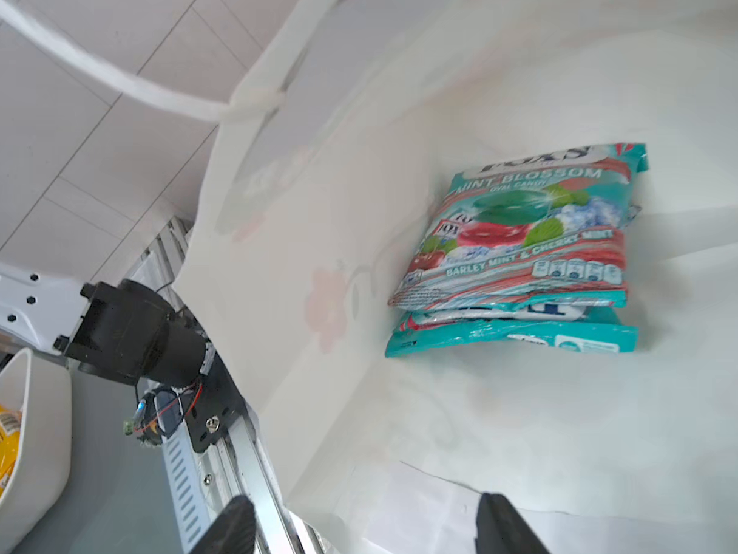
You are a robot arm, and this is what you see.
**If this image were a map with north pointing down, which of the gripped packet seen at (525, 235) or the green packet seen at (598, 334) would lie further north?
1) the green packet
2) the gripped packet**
1)

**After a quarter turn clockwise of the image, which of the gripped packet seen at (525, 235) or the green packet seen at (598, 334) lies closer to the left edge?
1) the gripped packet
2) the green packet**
2)

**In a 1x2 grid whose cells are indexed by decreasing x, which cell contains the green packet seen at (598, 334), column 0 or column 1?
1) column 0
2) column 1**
1)

